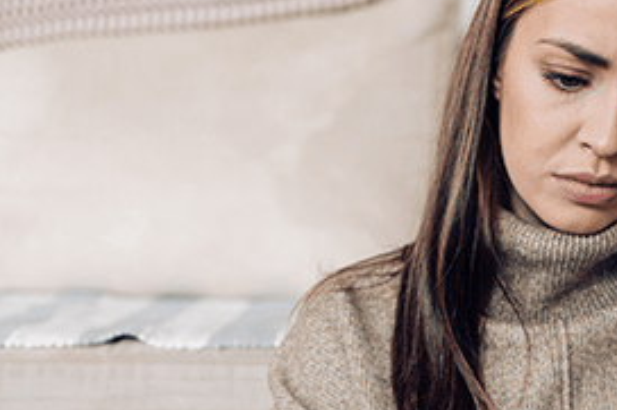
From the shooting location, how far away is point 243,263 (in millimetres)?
1420

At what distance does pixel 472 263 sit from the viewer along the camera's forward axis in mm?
697

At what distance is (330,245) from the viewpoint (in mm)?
1404

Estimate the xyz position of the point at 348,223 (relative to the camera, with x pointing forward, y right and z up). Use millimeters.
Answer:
(1420, 64, -29)

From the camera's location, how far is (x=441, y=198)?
2.38 feet

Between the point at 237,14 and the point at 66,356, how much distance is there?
71 cm

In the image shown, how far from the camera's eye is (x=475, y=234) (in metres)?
0.70

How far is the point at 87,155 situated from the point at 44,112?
116 millimetres

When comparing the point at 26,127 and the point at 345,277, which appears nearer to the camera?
the point at 345,277

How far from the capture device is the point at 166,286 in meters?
1.44

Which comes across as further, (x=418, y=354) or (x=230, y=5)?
(x=230, y=5)

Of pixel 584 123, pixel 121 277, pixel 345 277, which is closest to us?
pixel 584 123

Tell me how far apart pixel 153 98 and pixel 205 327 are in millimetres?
502

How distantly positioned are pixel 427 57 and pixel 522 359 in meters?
0.93

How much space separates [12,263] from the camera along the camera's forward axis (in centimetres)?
151

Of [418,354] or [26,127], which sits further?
[26,127]

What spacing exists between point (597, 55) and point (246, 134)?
3.00 feet

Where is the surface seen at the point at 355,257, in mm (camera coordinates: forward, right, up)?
(1411, 74, -83)

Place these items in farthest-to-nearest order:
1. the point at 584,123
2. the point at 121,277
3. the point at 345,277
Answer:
the point at 121,277
the point at 345,277
the point at 584,123

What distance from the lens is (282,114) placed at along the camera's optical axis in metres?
1.49

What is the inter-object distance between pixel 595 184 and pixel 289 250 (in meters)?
0.81

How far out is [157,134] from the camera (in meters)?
1.49

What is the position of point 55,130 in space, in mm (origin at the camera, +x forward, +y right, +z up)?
(1535, -415, 121)
